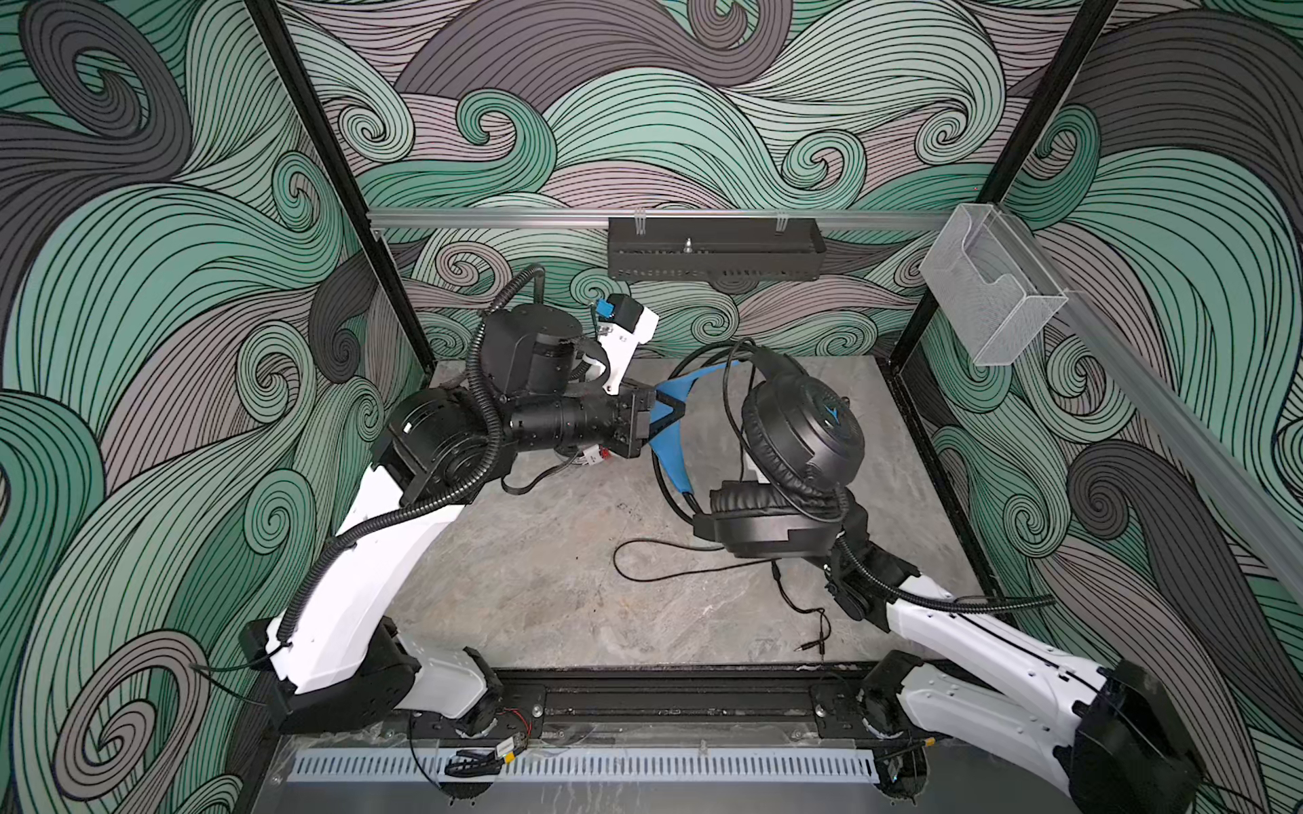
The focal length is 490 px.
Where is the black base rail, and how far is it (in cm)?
(704, 694), 77.9 cm
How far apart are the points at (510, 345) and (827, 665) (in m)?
0.775
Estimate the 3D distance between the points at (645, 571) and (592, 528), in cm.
13.5
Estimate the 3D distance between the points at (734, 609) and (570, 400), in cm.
60.3
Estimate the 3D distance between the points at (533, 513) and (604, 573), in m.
0.192
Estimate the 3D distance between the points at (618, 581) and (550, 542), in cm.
15.2
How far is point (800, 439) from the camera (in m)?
0.346
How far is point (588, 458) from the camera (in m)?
1.009
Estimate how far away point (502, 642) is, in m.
0.818
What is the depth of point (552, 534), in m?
0.948
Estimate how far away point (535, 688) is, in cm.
77.1
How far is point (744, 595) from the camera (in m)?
0.874
